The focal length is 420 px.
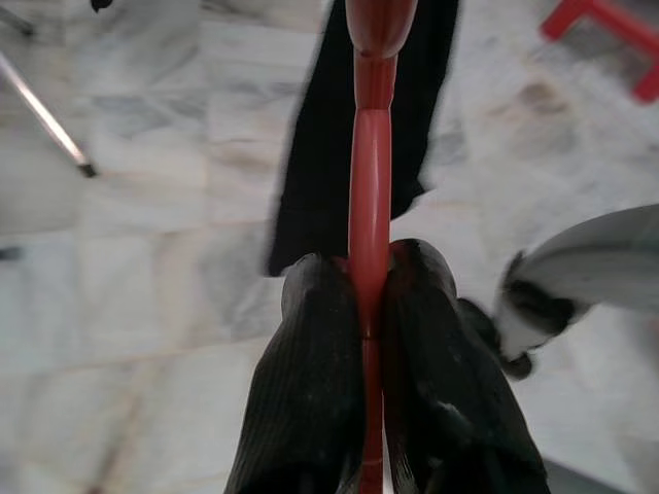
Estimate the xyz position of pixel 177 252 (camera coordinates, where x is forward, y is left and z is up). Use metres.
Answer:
(0.826, 0.313, -0.011)

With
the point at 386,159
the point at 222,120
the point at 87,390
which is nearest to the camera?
the point at 386,159

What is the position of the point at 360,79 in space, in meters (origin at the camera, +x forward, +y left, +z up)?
(0.095, -0.006, 0.039)

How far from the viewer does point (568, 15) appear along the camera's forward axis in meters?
0.985

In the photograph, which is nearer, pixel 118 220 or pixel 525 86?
pixel 118 220

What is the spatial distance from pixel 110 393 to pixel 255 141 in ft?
1.877

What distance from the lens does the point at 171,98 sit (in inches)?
36.11

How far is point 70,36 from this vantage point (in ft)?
3.144

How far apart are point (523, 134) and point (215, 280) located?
774mm

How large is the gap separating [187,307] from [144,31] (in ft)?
2.210

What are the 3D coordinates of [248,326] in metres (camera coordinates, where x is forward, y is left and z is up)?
(0.808, 0.167, -0.156)

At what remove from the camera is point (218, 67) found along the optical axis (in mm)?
949

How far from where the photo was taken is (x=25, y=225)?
82.4 centimetres

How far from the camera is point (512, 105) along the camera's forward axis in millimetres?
1001

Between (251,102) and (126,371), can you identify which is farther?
(251,102)

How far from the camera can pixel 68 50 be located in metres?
0.944

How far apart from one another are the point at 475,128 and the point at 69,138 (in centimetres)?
87.3

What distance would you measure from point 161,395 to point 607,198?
1.015 metres

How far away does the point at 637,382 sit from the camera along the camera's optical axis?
81.9 centimetres

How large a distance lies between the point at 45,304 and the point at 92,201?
0.219 meters

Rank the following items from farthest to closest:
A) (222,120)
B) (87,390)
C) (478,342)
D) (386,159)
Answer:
(222,120)
(87,390)
(386,159)
(478,342)

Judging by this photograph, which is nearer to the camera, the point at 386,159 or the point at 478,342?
the point at 478,342

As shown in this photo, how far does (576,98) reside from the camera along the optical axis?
1010mm
